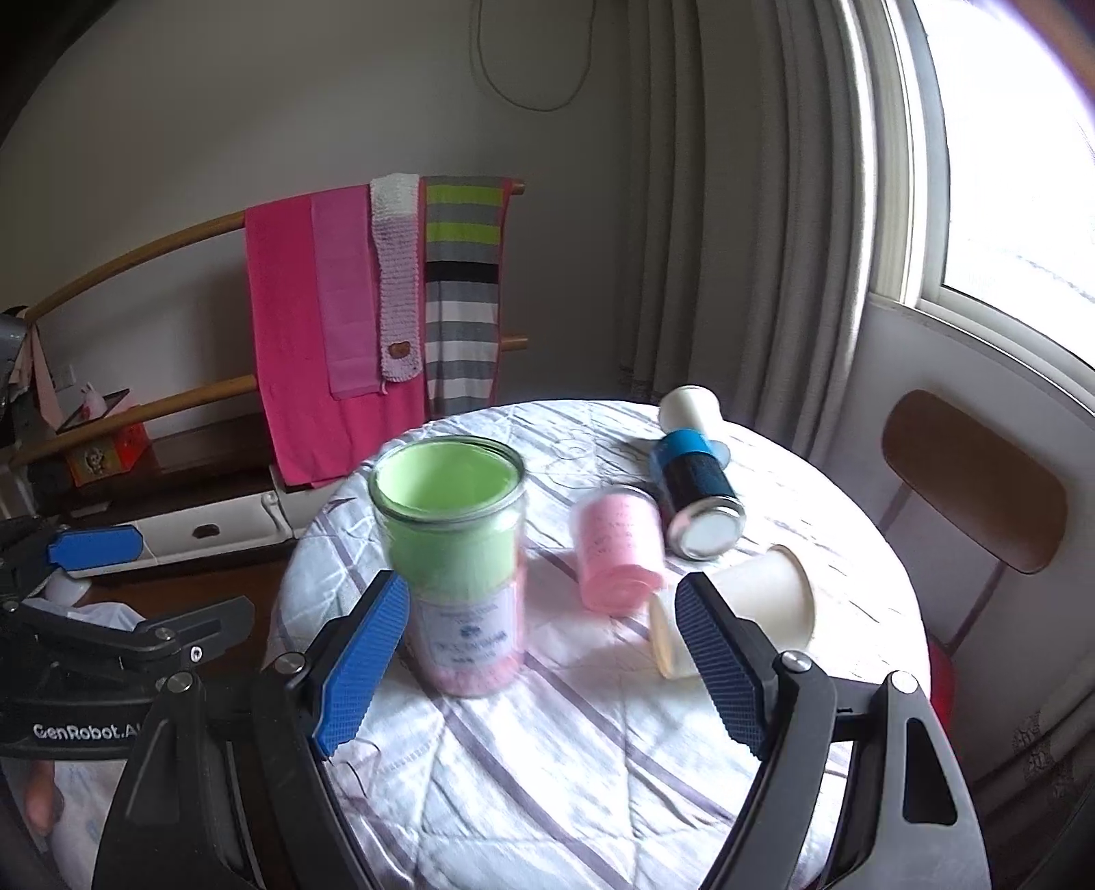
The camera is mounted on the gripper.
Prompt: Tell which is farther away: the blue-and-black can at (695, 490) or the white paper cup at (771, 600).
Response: the blue-and-black can

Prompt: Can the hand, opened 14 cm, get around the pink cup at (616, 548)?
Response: yes

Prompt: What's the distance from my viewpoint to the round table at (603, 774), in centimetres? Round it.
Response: 17 cm

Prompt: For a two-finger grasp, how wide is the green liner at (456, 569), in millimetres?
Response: 56 mm

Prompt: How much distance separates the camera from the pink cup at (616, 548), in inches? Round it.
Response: 10 in

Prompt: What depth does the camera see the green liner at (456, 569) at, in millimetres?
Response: 158 mm

